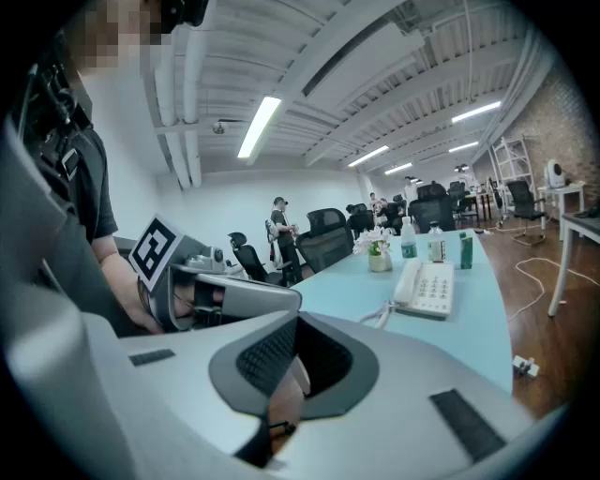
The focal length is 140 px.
How far is the spot at pixel (382, 195) from me, looking through this camera? Tell me briefly. Approximately 15.2 ft.
How far is the spot at pixel (377, 180) from me, looking through this camera? Tell me briefly. Approximately 15.2 ft.
How far is the spot at pixel (313, 264) from me, looking through this camera? Tell me briefly. Approximately 2.9 ft.
How far is the spot at pixel (398, 126) from me, looking through this camera? Tell me briefly. Approximately 8.6 ft.
